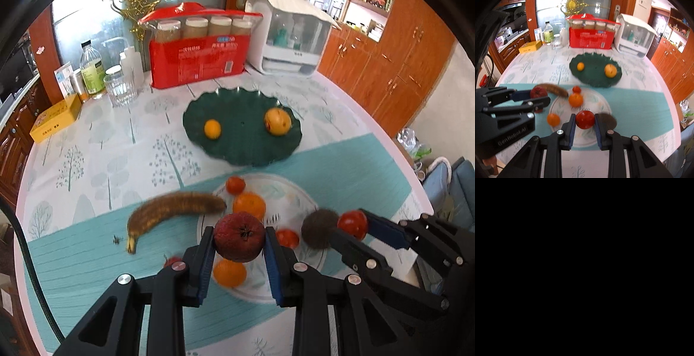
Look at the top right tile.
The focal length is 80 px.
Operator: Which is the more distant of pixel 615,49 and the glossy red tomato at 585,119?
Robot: pixel 615,49
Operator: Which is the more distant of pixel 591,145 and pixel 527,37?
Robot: pixel 527,37
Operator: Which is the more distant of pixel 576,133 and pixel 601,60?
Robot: pixel 601,60
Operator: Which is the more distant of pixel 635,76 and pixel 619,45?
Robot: pixel 619,45
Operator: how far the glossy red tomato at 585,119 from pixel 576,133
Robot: 0.149 meters
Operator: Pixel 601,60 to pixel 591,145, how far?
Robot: 0.390 meters
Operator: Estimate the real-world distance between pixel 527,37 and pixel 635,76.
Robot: 2.157 meters
